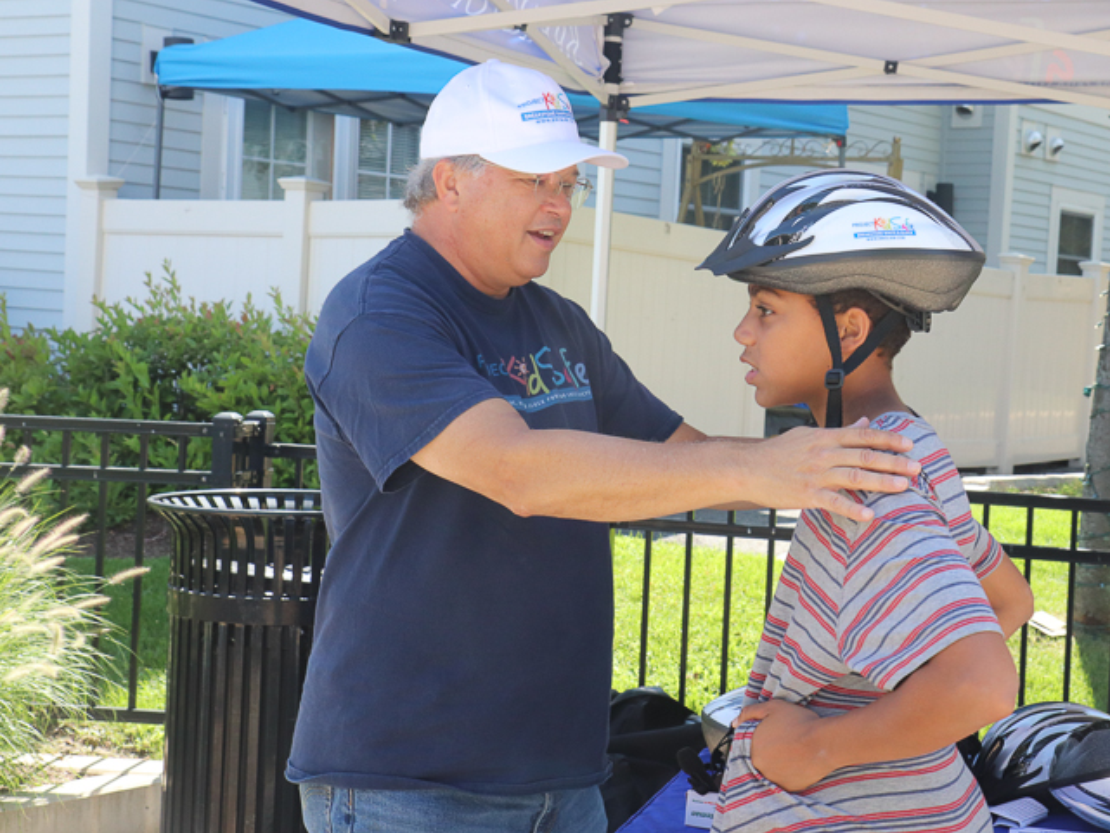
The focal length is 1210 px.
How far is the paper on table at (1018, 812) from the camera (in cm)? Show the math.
Opposite edges: (992, 822), (1045, 806)
True span: about 14.7 cm
Span in the image = sqrt((1045 - 992)^2 + (822 - 806)^2) = 55 px
Distance = focal length * true span / span in the image = 1210 * 14.7 / 55 = 323.4 cm
